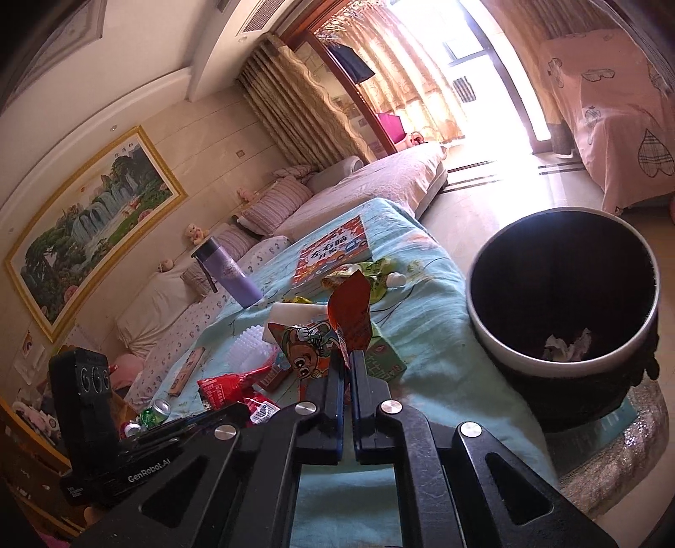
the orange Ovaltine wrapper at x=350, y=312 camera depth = 14.0 cm
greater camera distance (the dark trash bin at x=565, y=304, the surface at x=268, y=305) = the surface at x=268, y=305
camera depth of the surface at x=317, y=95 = 196.3 cm
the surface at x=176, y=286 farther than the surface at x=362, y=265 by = 153.3 cm
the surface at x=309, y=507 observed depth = 15.8 cm
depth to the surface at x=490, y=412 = 14.4 cm
